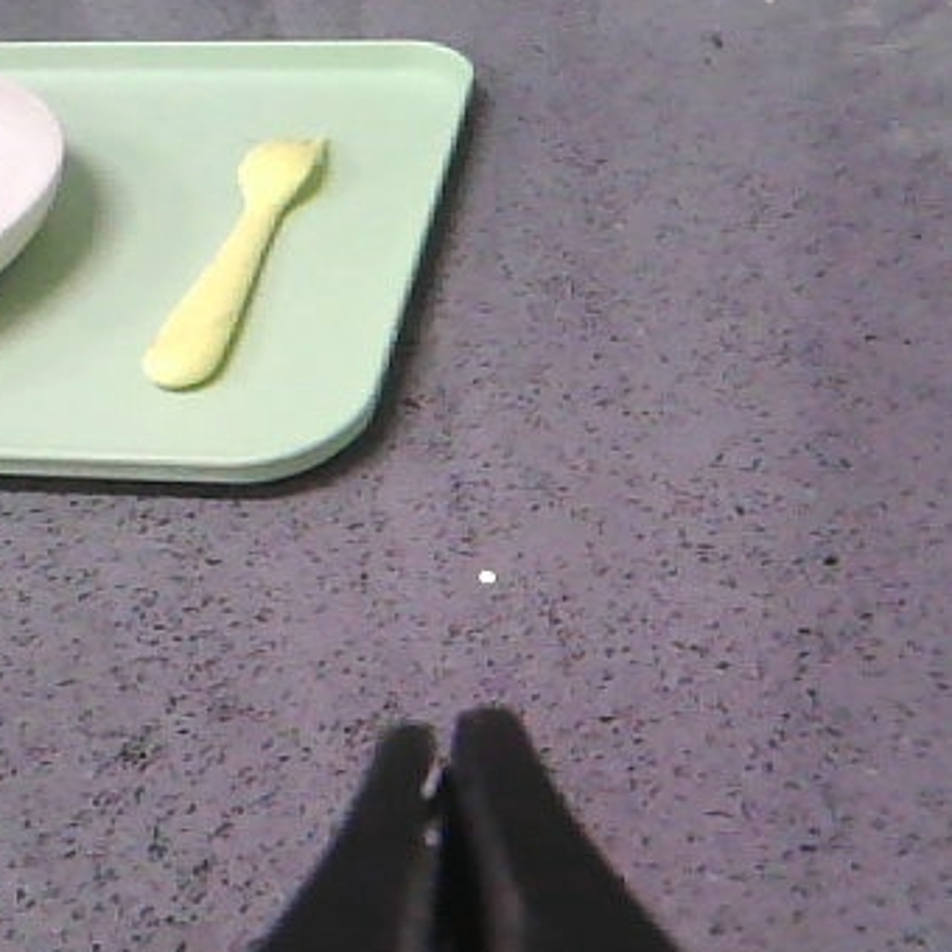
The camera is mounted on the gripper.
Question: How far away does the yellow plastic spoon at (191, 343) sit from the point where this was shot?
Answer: 41.4 centimeters

